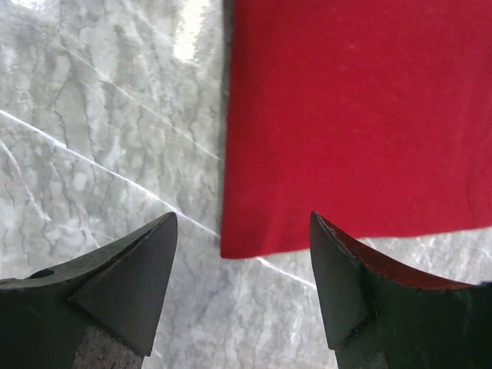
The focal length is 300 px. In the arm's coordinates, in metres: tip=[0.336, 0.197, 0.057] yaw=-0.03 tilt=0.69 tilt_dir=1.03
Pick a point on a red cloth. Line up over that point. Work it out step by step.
Red cloth: pixel (359, 119)
Where the gripper would land: (217, 193)
Gap right in the image ≈ 0.100 m
Gap up in the image ≈ 0.043 m
Image right, in the arm's axes = (cos(yaw), sin(yaw)) = (cos(-0.03), sin(-0.03)) = (1.000, -0.030)
Image up, in the arm's axes = (-sin(yaw), cos(yaw)) = (0.030, 1.000)
Move = gap right × image right + gap up × image up = 0.100 × (1.000, -0.030) + 0.043 × (0.030, 1.000) = (0.101, 0.040) m
New position = tip + move = (0.336, 0.197) + (0.101, 0.040) = (0.437, 0.237) m
Distance to move = √(0.101² + 0.040²) = 0.109 m
Lined up to begin with (within 0.02 m)? 0.109 ≥ 0.02, so no
